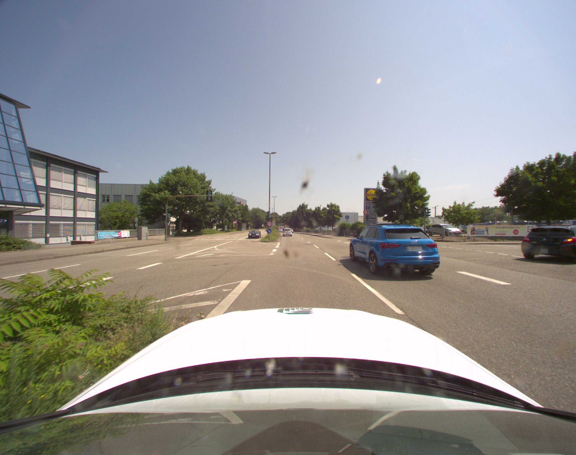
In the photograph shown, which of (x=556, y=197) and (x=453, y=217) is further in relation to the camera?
(x=453, y=217)

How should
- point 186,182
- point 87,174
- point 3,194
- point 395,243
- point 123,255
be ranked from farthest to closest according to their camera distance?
point 186,182
point 87,174
point 3,194
point 123,255
point 395,243

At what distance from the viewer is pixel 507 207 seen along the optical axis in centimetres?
2366

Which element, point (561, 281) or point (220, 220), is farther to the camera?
point (220, 220)

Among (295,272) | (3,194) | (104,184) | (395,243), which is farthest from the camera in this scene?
(104,184)

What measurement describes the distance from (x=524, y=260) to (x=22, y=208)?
111 ft

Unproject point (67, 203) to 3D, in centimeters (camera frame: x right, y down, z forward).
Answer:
(-2997, -301, 2876)

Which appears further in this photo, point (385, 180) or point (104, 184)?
point (104, 184)

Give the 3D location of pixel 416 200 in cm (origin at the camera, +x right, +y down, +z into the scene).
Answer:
(1483, -298, 2568)

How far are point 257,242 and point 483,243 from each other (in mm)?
20492

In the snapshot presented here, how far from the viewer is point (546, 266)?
7.64 metres

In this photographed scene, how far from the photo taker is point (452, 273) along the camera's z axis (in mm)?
6606

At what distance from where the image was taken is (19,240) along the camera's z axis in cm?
1355

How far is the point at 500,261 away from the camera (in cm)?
884

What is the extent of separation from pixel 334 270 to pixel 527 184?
85.8 ft

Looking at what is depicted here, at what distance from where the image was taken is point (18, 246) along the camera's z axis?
43.4ft

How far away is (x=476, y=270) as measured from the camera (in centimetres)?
699

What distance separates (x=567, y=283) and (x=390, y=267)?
4193mm

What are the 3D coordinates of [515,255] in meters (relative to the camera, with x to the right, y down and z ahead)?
(10.54, 1.37, 10.19)

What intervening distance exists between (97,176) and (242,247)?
3129cm

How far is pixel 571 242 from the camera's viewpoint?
8001 mm

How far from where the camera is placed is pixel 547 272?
6.74 metres

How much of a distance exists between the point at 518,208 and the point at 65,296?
34.2 meters
